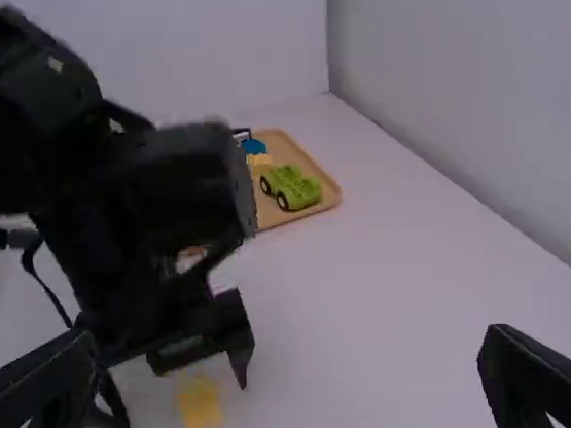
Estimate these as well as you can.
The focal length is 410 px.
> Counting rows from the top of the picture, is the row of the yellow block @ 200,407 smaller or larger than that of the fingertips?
larger
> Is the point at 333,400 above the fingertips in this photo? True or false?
false
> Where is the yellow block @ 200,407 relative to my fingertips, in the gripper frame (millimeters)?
left by 80 millimeters, down by 253 millimeters and forward by 173 millimeters
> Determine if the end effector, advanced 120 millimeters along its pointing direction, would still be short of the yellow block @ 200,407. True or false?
true
